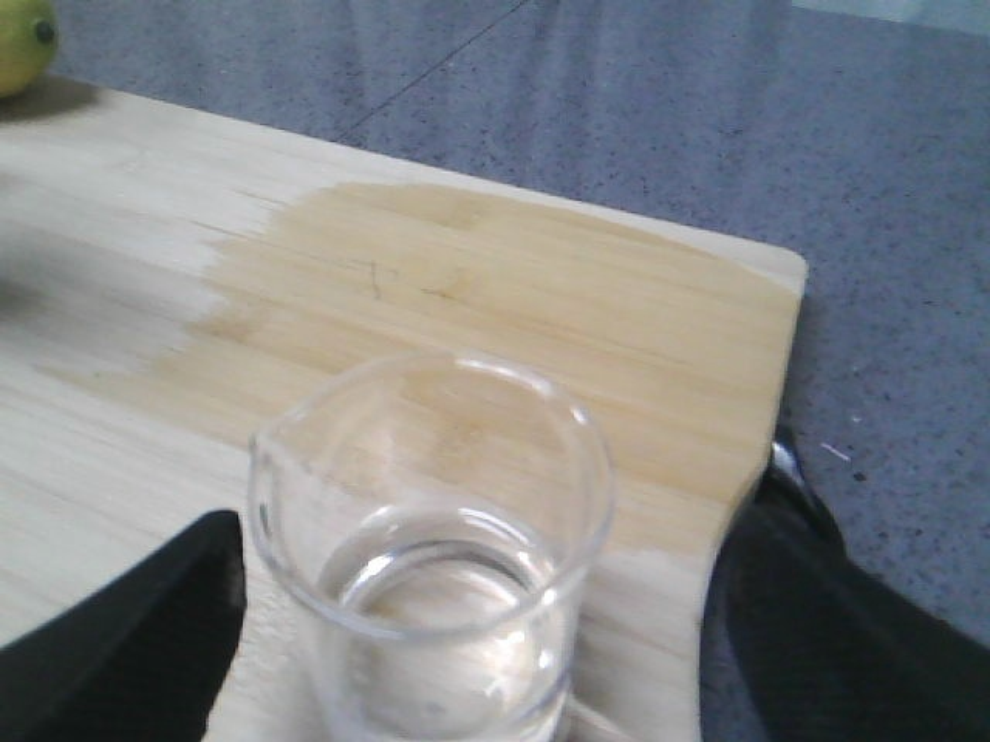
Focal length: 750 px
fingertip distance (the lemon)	12.0 in
